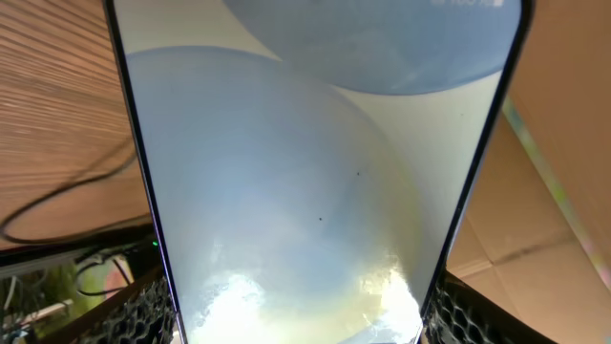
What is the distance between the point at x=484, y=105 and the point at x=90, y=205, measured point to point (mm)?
388 millimeters
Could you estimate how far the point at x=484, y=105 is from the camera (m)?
0.062 meters
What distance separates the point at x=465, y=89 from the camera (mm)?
61 millimeters
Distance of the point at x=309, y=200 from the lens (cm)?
7.2 centimeters
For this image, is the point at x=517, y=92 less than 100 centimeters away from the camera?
yes
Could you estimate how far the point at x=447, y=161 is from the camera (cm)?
6.8 centimeters
